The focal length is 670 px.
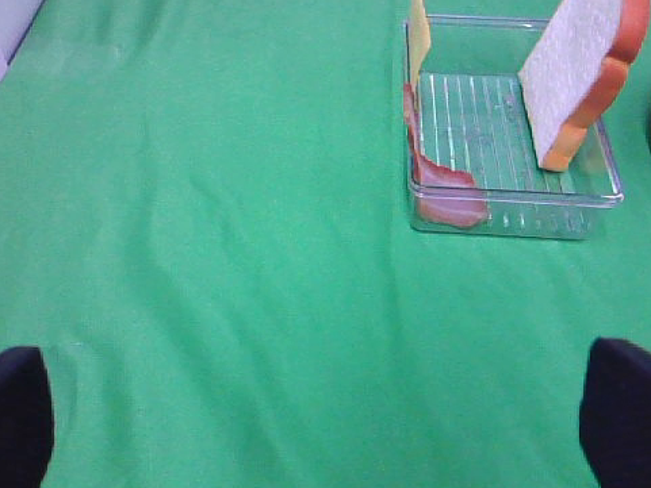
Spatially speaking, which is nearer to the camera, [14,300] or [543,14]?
[14,300]

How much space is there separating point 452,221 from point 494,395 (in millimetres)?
124

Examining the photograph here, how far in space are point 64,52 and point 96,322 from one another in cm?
28.1

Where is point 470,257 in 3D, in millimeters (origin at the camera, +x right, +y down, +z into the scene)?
(97, 9, 451)

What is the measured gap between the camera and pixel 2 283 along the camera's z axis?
0.428 m

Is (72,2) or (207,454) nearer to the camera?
(207,454)

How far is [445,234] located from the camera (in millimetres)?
462

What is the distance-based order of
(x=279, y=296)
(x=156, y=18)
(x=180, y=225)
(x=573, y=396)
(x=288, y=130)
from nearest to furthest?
1. (x=573, y=396)
2. (x=279, y=296)
3. (x=180, y=225)
4. (x=288, y=130)
5. (x=156, y=18)

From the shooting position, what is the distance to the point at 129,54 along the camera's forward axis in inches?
22.56

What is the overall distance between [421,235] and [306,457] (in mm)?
171

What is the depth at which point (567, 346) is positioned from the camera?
0.413 metres

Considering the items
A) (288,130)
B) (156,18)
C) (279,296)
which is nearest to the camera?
(279,296)

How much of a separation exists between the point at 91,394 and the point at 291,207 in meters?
0.179

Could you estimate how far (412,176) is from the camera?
45.5cm

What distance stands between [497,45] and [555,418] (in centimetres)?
31.1

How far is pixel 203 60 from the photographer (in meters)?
0.572

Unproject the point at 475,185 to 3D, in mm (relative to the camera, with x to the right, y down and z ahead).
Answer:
(110, -43, 490)

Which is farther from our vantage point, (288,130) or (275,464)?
(288,130)

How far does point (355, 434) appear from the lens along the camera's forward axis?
1.228 ft

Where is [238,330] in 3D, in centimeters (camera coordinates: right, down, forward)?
(-5.3, 5.3, 41.1)

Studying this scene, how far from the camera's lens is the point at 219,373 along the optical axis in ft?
1.292

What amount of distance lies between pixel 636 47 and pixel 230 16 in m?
0.355

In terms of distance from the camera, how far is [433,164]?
0.496 metres
